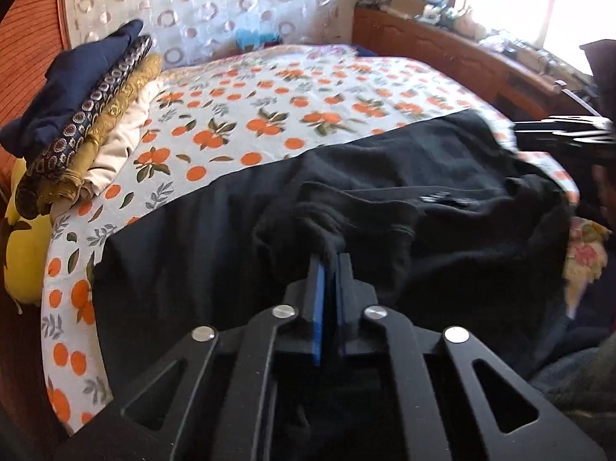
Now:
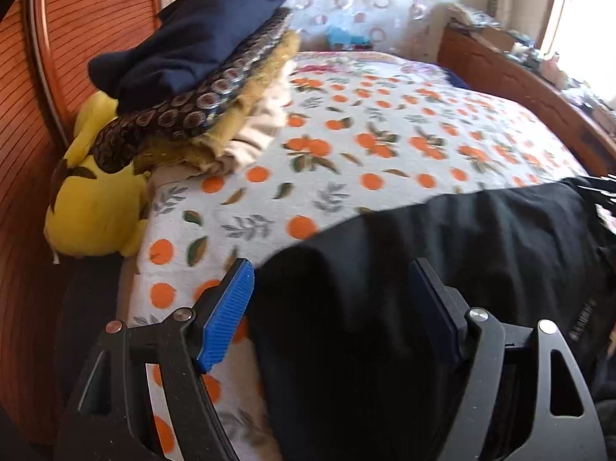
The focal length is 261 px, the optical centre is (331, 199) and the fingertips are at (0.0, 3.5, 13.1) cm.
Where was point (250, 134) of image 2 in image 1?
[104, 160]
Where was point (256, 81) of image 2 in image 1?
[108, 114]
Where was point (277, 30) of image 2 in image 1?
[127, 62]
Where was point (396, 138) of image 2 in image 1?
[234, 126]
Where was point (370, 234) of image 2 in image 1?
[167, 221]
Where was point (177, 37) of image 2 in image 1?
[45, 98]
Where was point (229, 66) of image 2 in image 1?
[79, 111]
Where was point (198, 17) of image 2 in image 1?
[57, 76]
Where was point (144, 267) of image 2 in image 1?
[45, 281]
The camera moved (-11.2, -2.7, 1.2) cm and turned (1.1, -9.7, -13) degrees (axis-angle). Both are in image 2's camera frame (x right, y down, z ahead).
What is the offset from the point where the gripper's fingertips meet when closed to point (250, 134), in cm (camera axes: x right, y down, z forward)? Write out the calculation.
Match in image 1: (104, 160)
Lens distortion: too large to triangulate
Depth ≈ 21.2 cm
Right of the camera ≈ -6.9 cm
Down from the camera ≈ -5.6 cm
Offset = (right, down, depth) - fingertips = (-6.9, -5.6, 21.2) - (0.0, 3.5, 13.1) = (-6.9, -9.1, 8.1) cm
If I closed now, would that point be between the fingertips? no
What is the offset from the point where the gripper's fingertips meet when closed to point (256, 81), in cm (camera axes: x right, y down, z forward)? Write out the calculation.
Match in image 1: (108, 114)
Lens distortion: too large to triangulate
Depth ≈ 22.2 cm
Right of the camera ≈ -7.1 cm
Down from the camera ≈ -11.2 cm
Offset = (right, down, depth) - fingertips = (-7.1, -11.2, 22.2) - (0.0, 3.5, 13.1) = (-7.1, -14.7, 9.1) cm
If I closed now, would that point be between the fingertips? no
